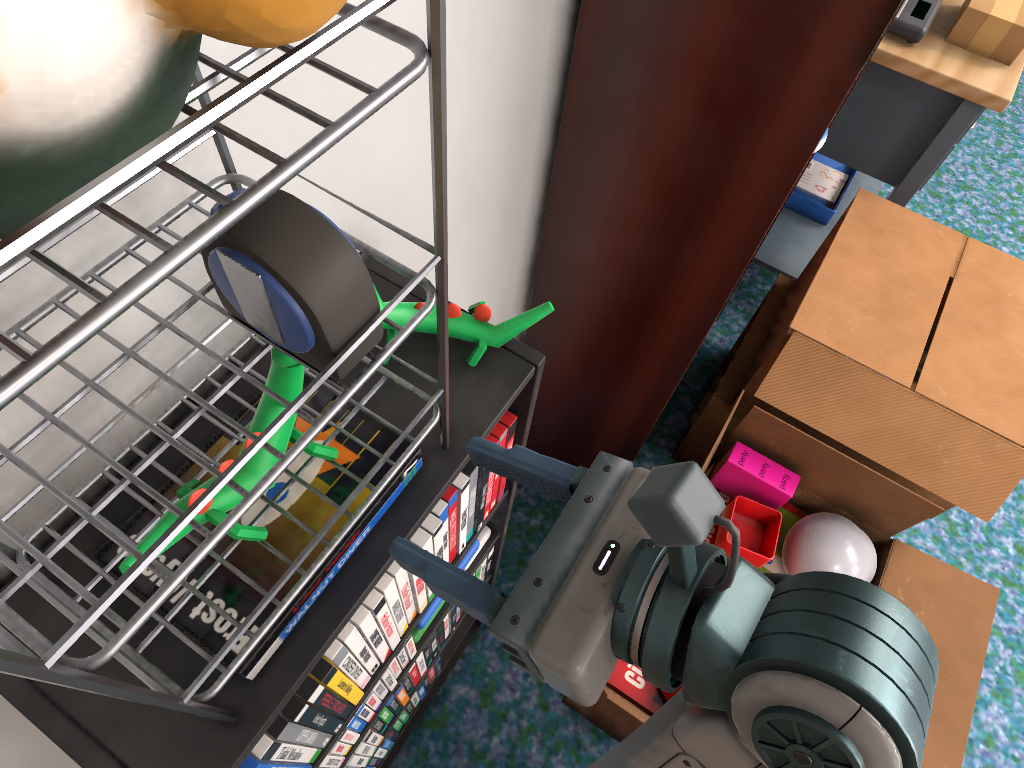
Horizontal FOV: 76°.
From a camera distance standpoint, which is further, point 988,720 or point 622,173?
point 988,720

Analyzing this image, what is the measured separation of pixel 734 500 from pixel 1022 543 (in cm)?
99.1

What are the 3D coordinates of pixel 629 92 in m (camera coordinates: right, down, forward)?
(0.133, -0.331, 0.737)

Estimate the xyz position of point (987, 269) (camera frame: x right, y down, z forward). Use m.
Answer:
(0.916, -0.220, 1.251)

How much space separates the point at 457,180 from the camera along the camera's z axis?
2.242 ft

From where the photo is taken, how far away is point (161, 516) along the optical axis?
14.61 inches

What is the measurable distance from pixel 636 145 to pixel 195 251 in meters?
0.707

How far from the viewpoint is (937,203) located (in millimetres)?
2283

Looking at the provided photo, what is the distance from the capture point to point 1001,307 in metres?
1.203

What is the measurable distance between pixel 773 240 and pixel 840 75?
4.331 feet

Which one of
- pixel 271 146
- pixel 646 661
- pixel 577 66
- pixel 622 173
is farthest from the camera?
pixel 622 173

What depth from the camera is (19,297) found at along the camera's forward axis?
330 mm

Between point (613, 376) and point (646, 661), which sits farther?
point (613, 376)

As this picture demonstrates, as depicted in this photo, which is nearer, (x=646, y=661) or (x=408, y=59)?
(x=646, y=661)

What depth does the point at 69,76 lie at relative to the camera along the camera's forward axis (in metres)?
0.126

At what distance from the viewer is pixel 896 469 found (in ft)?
3.644

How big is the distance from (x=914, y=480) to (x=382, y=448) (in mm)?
1024

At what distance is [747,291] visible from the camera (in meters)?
2.004

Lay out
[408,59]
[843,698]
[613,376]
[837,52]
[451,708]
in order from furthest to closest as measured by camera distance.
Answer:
[451,708] > [613,376] > [837,52] > [408,59] > [843,698]

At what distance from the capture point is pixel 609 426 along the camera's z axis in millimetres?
1289

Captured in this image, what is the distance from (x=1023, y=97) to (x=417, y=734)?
3254 millimetres

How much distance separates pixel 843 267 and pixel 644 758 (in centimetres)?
113.0

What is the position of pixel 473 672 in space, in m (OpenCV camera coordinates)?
(-0.082, 0.617, 1.389)
